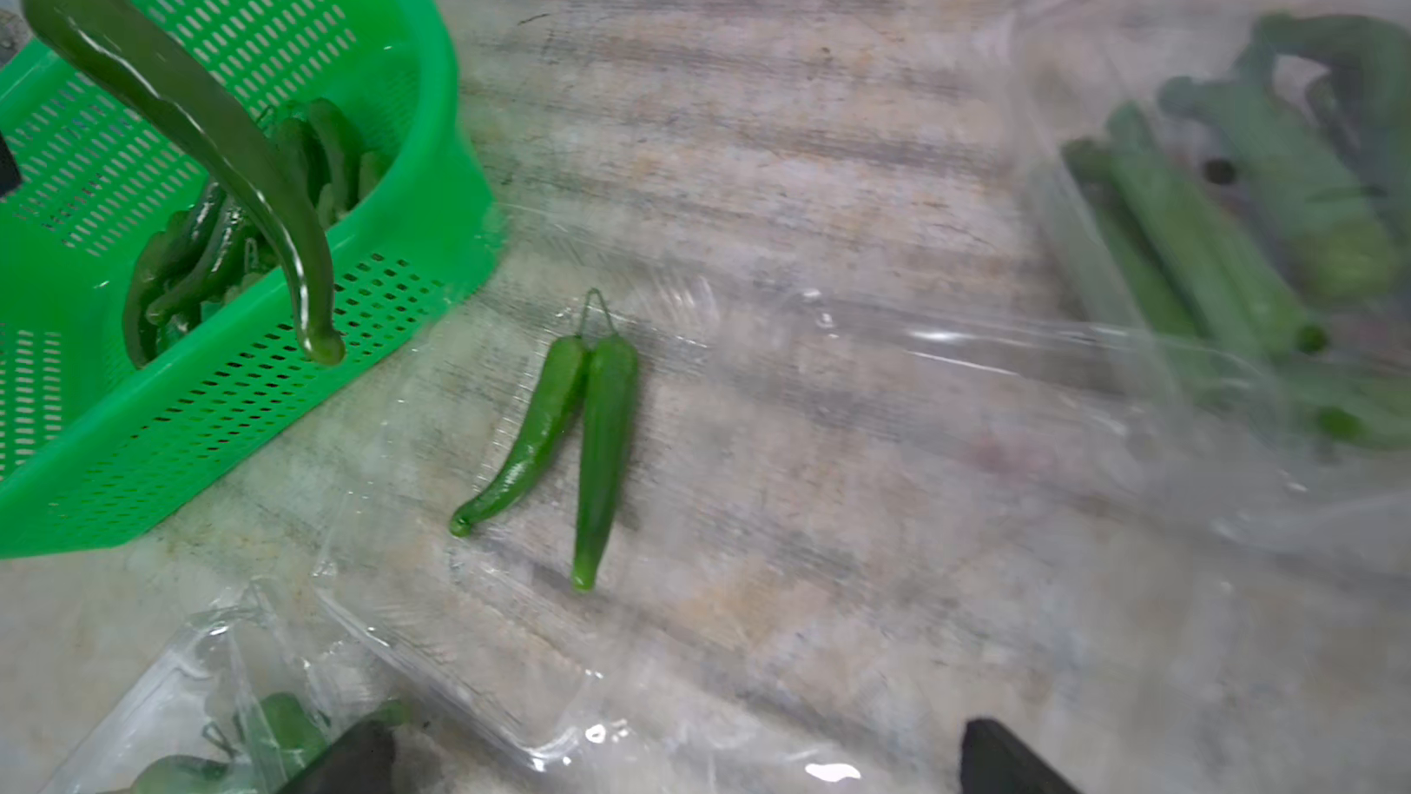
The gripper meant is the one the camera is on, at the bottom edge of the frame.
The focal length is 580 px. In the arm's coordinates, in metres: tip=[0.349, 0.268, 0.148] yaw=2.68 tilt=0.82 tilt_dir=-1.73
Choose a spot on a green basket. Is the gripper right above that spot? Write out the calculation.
Green basket: at (88, 444)
Where the gripper would land: (787, 692)
Offset right in the picture: about -0.268 m
Offset up in the picture: about 0.086 m
Picture right, in the arm's axes = (cos(yaw), sin(yaw)) = (cos(2.68), sin(2.68)) = (-0.895, 0.445)
Picture up, in the arm's axes = (-sin(yaw), cos(yaw)) = (-0.445, -0.895)
Move = offset right * picture right + offset up * picture up = -0.268 * (-0.895, 0.445) + 0.086 * (-0.445, -0.895) = (0.202, -0.196) m
New position = tip + move = (0.349, 0.268) + (0.202, -0.196) = (0.551, 0.072) m
Length of the move = sqrt(0.202^2 + (-0.196)^2) = 0.281 m
Lined up (within 0.02 m)? 0.281 >= 0.02, so no
